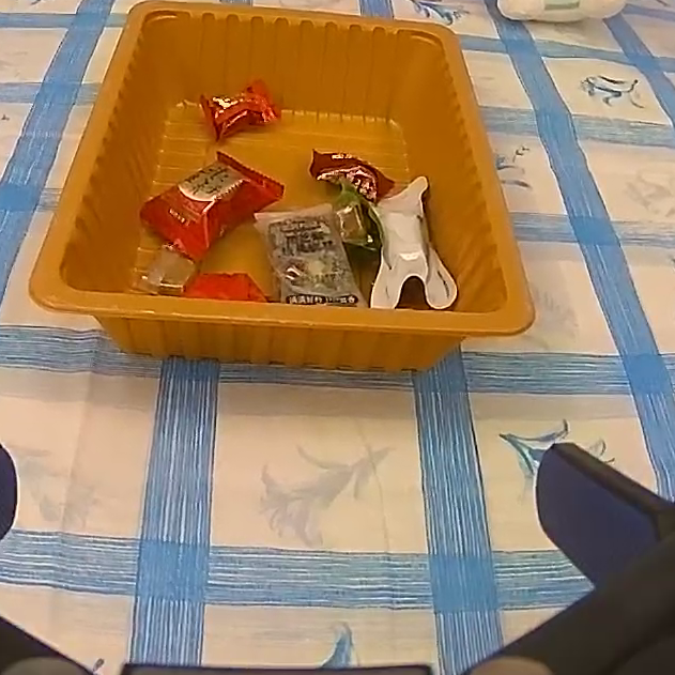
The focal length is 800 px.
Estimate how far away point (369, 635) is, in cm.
28.7
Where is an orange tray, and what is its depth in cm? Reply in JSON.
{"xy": [372, 89], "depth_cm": 52.6}
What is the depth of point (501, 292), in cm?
34.4
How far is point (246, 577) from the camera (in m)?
0.30
